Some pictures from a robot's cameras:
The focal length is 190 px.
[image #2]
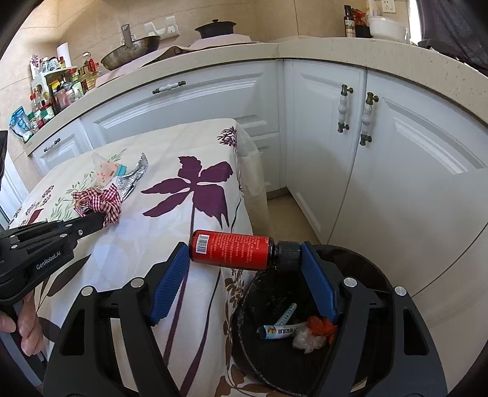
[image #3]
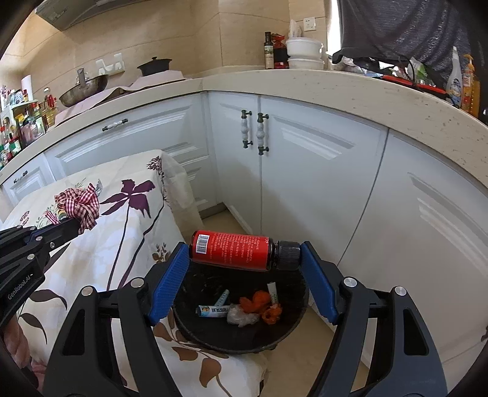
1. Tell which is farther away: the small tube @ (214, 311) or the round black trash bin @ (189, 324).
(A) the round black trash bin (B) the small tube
B
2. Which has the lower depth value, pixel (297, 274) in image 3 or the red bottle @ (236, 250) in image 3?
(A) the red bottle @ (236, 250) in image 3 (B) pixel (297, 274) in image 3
A
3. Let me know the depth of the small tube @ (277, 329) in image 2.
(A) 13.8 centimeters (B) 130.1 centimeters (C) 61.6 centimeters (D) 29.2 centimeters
D
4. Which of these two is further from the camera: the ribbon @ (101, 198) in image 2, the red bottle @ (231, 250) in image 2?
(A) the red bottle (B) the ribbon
B
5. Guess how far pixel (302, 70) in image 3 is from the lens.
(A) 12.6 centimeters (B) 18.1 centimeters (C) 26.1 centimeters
C
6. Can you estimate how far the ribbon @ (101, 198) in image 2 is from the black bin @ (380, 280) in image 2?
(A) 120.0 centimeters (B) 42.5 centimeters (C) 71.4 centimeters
B
